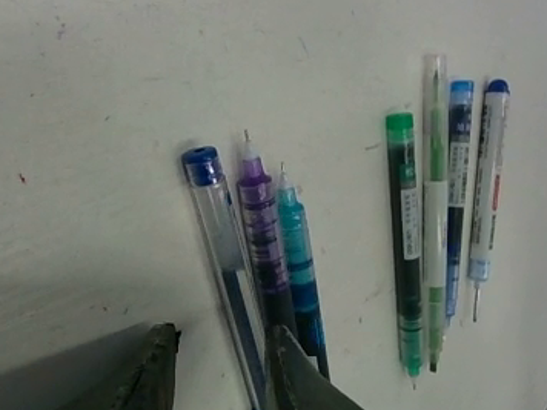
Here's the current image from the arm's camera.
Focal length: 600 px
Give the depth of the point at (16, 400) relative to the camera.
Its depth is about 4.7 in.

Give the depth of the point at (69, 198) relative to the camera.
Its depth is about 5.0 in.

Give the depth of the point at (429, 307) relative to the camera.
Its depth is about 10.8 in.

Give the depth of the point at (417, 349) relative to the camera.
Its depth is about 10.2 in.

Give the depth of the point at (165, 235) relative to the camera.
Its depth is about 5.8 in.

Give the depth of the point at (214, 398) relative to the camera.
Its depth is about 6.6 in.

